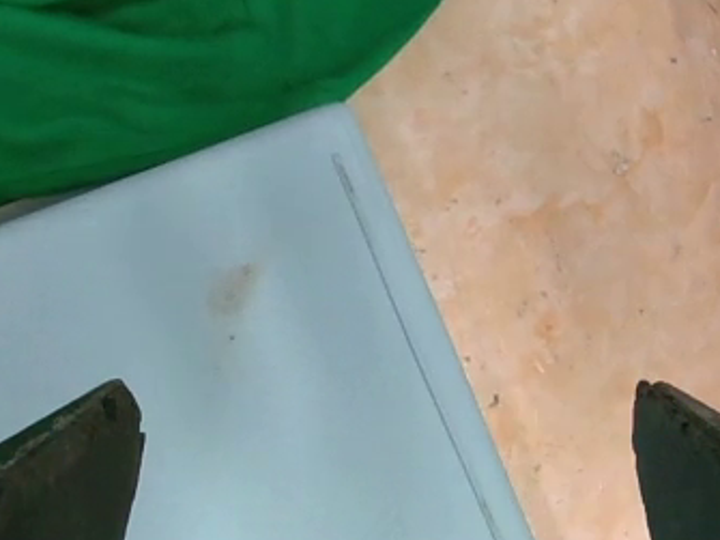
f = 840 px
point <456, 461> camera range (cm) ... 27.3
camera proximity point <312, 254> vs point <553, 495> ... point <312, 254>
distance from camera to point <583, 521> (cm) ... 37.9
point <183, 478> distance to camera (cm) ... 24.7
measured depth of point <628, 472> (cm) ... 38.8
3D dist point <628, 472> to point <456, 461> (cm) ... 15.3
